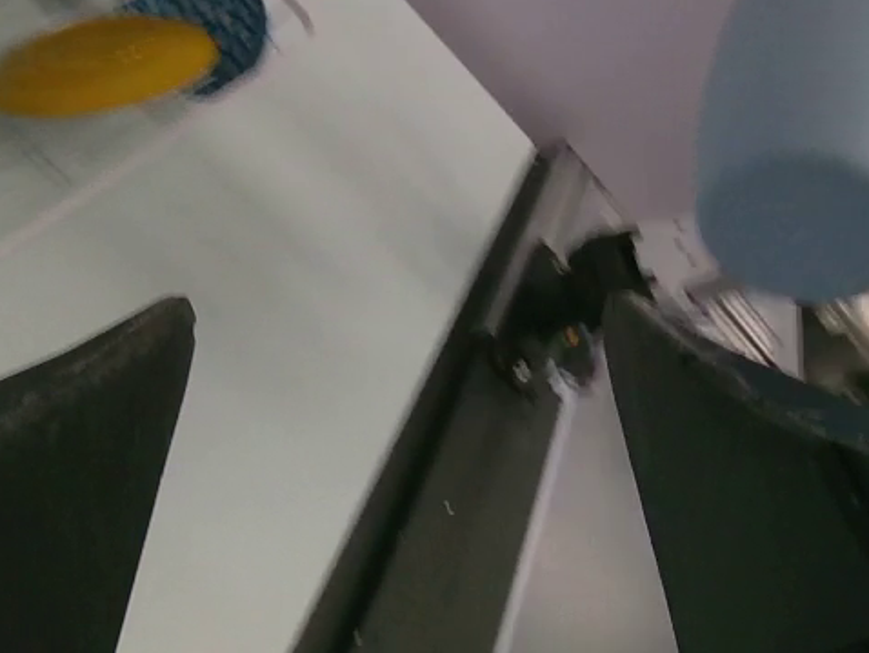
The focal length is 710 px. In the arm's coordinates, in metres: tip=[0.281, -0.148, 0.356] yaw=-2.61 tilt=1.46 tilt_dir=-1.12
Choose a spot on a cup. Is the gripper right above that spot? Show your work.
Cup: at (833, 117)
Spot straight below the gripper: (23, 529)
Gap right in the picture ~ 0.084 m
Gap up in the picture ~ 0.048 m
Picture right, in the arm's axes = (cos(yaw), sin(yaw)) = (cos(-2.61), sin(-2.61)) = (-0.862, -0.507)
Picture up, in the arm's axes = (-sin(yaw), cos(yaw)) = (0.507, -0.862)
Move = gap right * picture right + gap up * picture up = 0.084 * (-0.862, -0.507) + 0.048 * (0.507, -0.862) = (-0.048, -0.084) m
Target = tip + move = (0.281, -0.148) + (-0.048, -0.084) = (0.233, -0.232) m
Length of the move = sqrt((-0.048)**2 + (-0.084)**2) = 0.097 m
Lined up (within 0.02 m)? 0.097 >= 0.02, so no
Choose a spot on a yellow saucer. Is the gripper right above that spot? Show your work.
Yellow saucer: at (97, 66)
Spot straight below the gripper: (23, 529)
Gap right in the picture ~ -0.042 m, after correcting for the viewing angle (in raw pixels, the point is right of the landing spot)
Gap up in the picture ~ 0.240 m
Picture right, in the arm's axes = (cos(yaw), sin(yaw)) = (cos(-2.61), sin(-2.61)) = (-0.862, -0.507)
Picture up, in the arm's axes = (-sin(yaw), cos(yaw)) = (0.507, -0.862)
Move = gap right * picture right + gap up * picture up = -0.042 * (-0.862, -0.507) + 0.240 * (0.507, -0.862) = (0.158, -0.186) m
Target = tip + move = (0.281, -0.148) + (0.158, -0.186) = (0.439, -0.334) m
Length of the move = sqrt(0.158**2 + (-0.186)**2) = 0.244 m
Lined up (within 0.02 m)? 0.244 >= 0.02, so no
